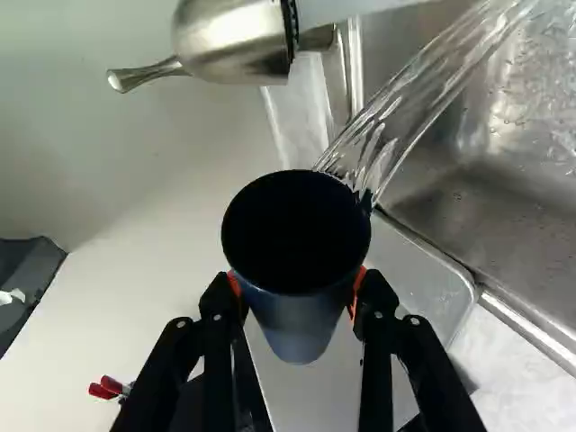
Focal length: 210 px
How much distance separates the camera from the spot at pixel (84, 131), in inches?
It's 12.2 inches away.
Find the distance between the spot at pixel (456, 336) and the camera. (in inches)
The depth is 12.9 inches.
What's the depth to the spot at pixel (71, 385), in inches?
Close to 20.1 inches.
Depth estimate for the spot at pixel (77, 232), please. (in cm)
Close to 36.9 centimetres.
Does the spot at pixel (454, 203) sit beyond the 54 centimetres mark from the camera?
no
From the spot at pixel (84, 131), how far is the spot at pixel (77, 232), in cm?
It's about 17.5 centimetres.
